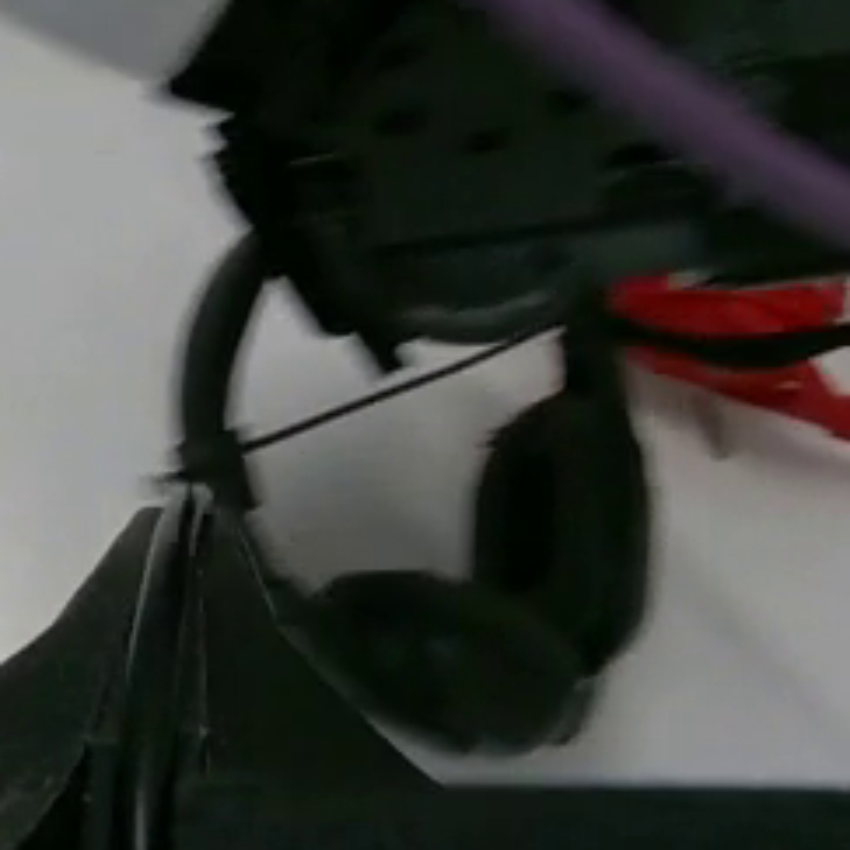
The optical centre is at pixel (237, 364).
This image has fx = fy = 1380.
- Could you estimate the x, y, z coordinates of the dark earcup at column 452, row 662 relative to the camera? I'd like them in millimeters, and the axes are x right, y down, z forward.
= (65, 89, 412)
